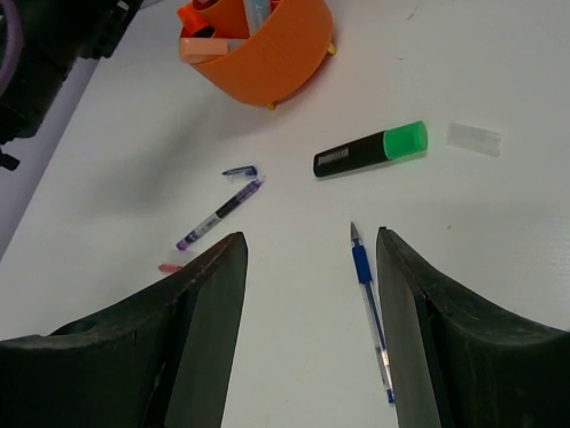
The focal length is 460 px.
Prompt: Say whether the arm needs to shift left or right to align with the round orange plastic cup at (285, 47). Answer in a sentence.
Response: The side of the gripper that the round orange plastic cup at (285, 47) is on is the left.

Prompt: What is the forward (approach-axis) distance from the jaw tips to the round orange plastic cup at (285, 47)? Use cm. Answer in a sentence.
Response: Ignoring sideways offset, the round orange plastic cup at (285, 47) is ahead of the fingertips along the tool axis by 29 centimeters.

